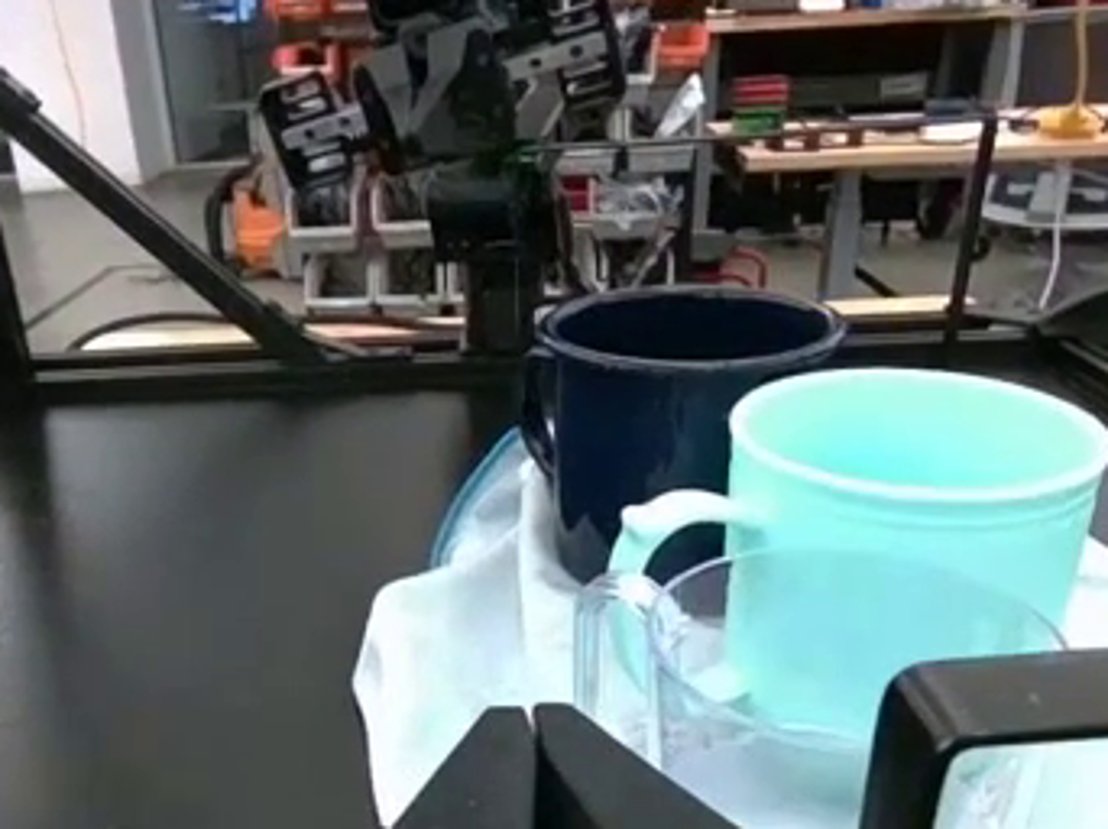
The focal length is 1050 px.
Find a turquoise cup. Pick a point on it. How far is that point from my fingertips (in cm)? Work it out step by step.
Where the fingertips would meet: pixel (531, 742), depth ≈ 10.9 cm
Turquoise cup: pixel (840, 432), depth ≈ 28.7 cm
Ahead = object depth − fingertip depth = 28.7 − 10.9 = 17.8 cm
Right of the fingertips ≈ 10.3 cm
Down from the fingertips ≈ -5.5 cm
Total distance = √(ahead² + right² + down²) = √(17.8² + 10.3² + (-5.5)²) = 21.3 cm
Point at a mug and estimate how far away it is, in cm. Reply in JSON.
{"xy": [636, 422], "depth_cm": 33.2}
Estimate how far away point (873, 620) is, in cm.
24.1
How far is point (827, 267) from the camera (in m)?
2.495
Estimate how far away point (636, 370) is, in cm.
31.9
